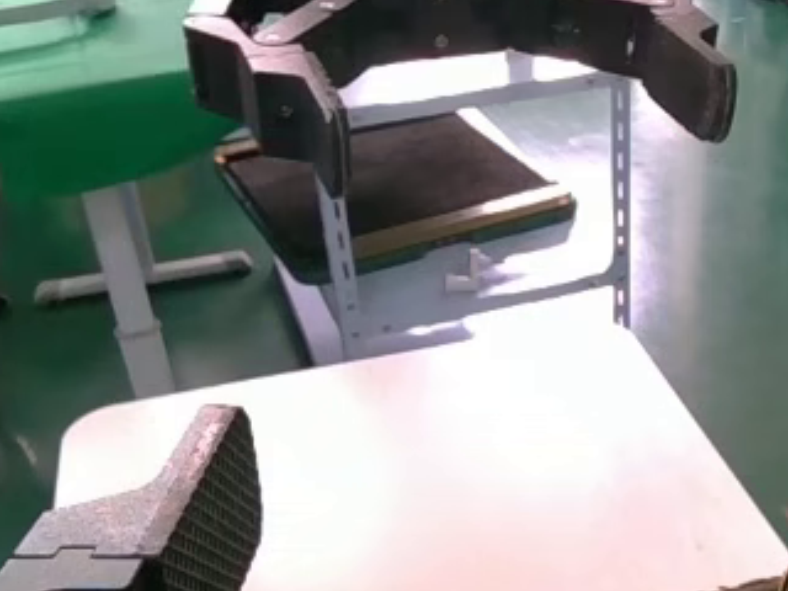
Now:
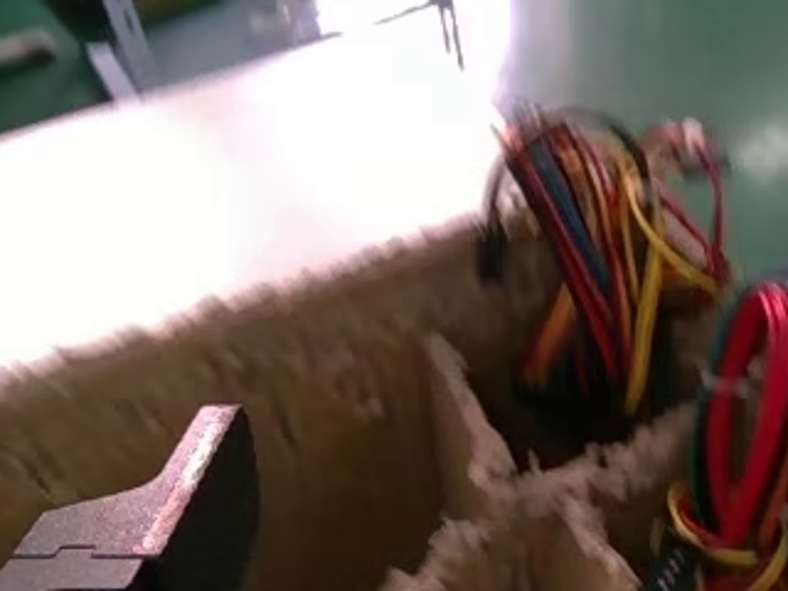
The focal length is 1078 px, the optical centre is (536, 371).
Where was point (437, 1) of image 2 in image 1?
[613, 276]
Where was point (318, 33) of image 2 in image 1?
[506, 293]
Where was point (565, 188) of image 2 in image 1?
out of view
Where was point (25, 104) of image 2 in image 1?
[220, 311]
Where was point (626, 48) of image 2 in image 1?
[772, 328]
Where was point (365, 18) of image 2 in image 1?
[547, 282]
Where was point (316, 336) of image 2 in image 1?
out of view
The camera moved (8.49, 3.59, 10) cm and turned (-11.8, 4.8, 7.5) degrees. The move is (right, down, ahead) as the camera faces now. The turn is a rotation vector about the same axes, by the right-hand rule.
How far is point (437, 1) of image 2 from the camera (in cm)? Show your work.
Same point in image 1: (613, 276)
Lens distortion: small
Without the rotation = (613, 276) rotated by (11.8, -4.8, -7.5) degrees = (495, 42)
Disparity in x = 495 - 437 = 58 px
Pixels from centre = 495 - 536 = -41 px
Depth = (focal length * move right - pixels from centre * move ahead) / disparity = (1078 * 8.49 - (-41) * 10) / 58 = (9152.22 - (-410)) / 58 = 9562.22 / 58 = 164.9 cm
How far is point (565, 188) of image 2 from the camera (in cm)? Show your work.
Same point in image 1: out of view, so can't triangulate
Estimated depth ≈ 34.6 cm
